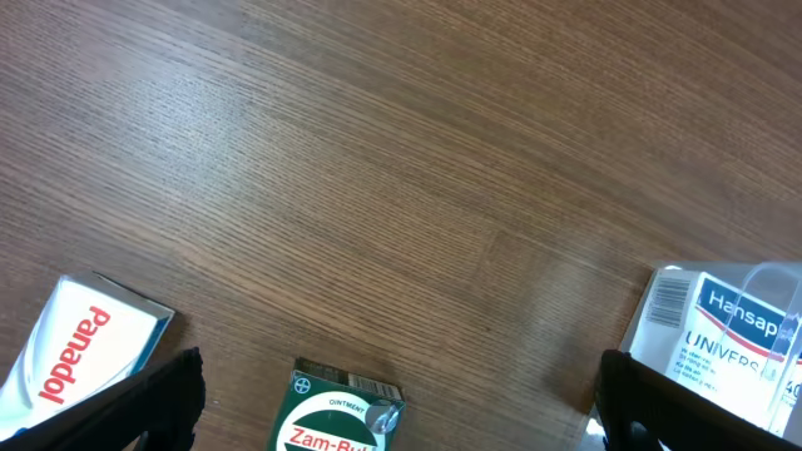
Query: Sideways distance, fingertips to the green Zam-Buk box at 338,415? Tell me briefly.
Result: 3.2 cm to the left or so.
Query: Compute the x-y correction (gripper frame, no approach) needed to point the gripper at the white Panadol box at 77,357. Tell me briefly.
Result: It's 15.4 cm to the left and 6.8 cm down.
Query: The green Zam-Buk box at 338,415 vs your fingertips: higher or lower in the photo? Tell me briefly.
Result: The green Zam-Buk box at 338,415 is lower in the photo.
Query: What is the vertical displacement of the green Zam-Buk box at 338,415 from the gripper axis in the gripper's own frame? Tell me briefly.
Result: That's 10.7 cm down, gripper frame.
